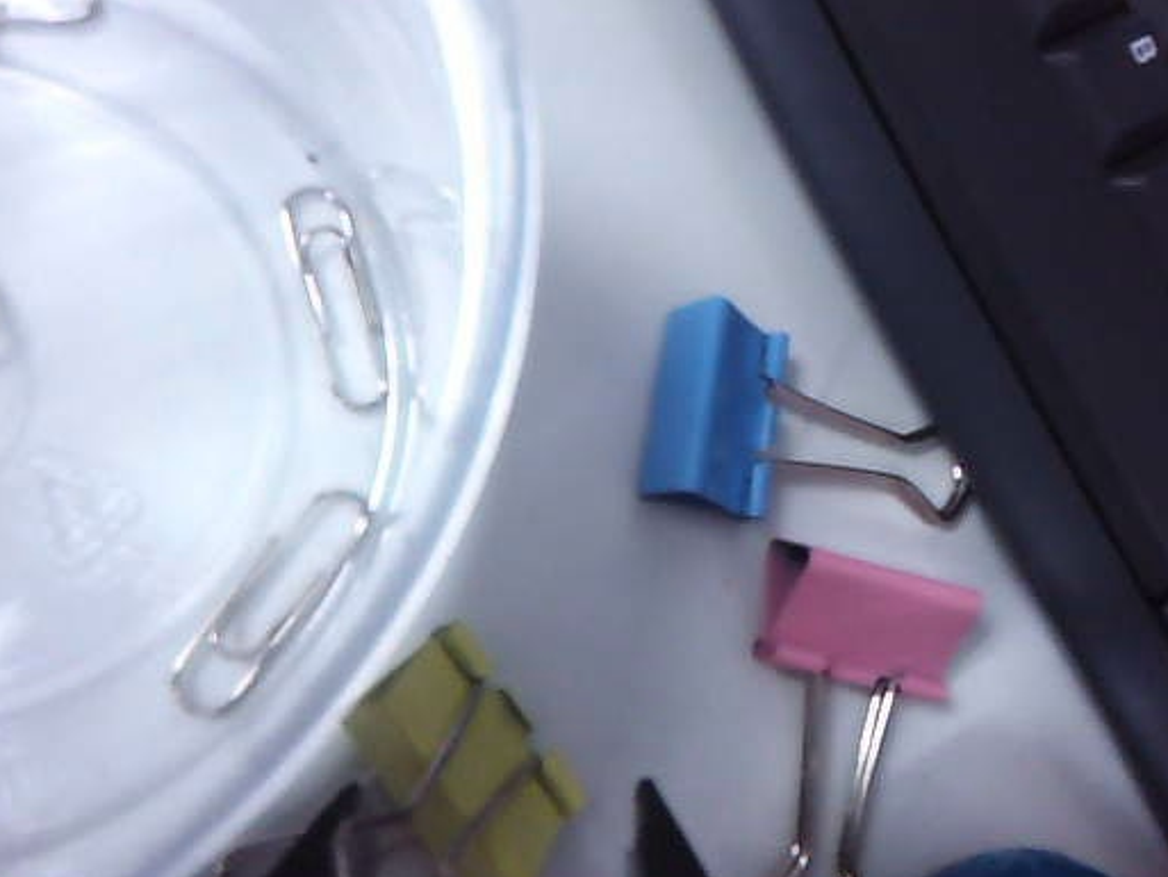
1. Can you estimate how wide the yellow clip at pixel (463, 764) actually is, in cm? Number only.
1.7
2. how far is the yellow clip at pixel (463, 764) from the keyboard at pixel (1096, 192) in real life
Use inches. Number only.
4.2
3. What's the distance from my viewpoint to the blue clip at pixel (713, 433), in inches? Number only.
5.0
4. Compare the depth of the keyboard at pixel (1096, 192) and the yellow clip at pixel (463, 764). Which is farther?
keyboard
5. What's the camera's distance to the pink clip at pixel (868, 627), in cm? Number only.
13.2
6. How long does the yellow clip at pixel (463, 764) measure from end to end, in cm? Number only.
2.7
